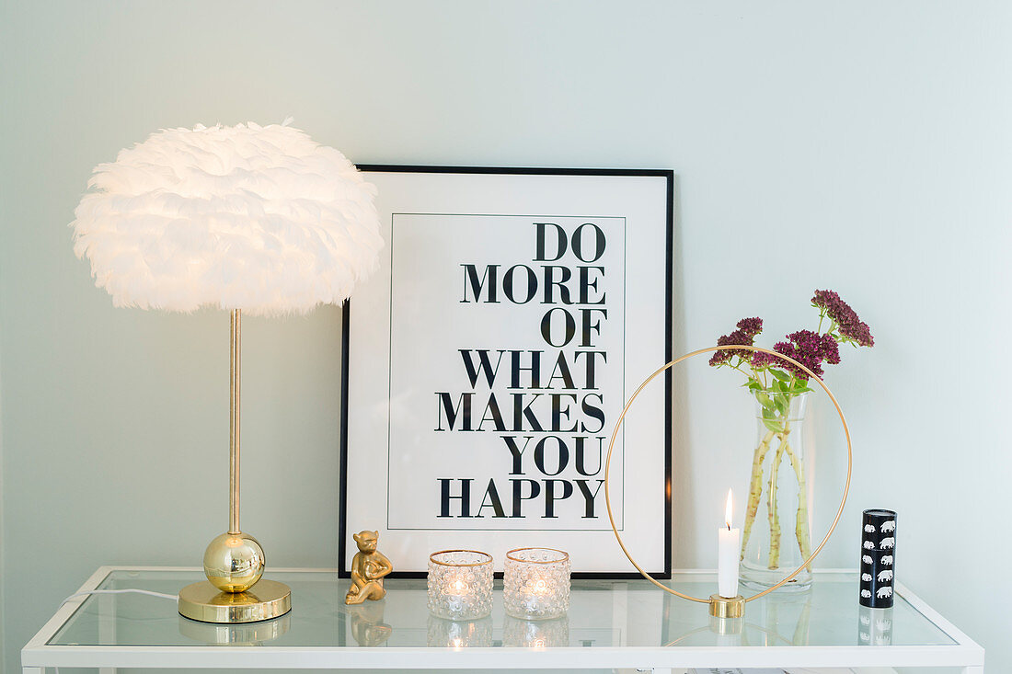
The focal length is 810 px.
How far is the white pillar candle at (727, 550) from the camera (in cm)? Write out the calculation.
Endpoints: (731, 489), (728, 598)
True span ≈ 15.8 cm
Span in the image = √((731 − 728)² + (598 − 489)²) = 109 px
Depth = focal length × true span ÷ span in the image = 810 × 15.8 ÷ 109 = 117.4 cm
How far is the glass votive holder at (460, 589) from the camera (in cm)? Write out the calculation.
Endpoints: (460, 549), (460, 621)
True span ≈ 10.5 cm
Span in the image = 621 − 549 = 72 px
Depth = focal length × true span ÷ span in the image = 810 × 10.5 ÷ 72 = 118.1 cm
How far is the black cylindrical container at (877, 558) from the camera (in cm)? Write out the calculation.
Endpoints: (879, 509), (876, 608)
True span ≈ 15.4 cm
Span in the image = √((879 − 876)² + (608 − 509)²) = 99 px
Depth = focal length × true span ÷ span in the image = 810 × 15.4 ÷ 99 = 126.0 cm
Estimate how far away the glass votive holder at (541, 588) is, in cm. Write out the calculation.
Endpoints: (536, 547), (536, 620)
True span ≈ 10.8 cm
Span in the image = 620 − 547 = 73 px
Depth = focal length × true span ÷ span in the image = 810 × 10.8 ÷ 73 = 119.8 cm
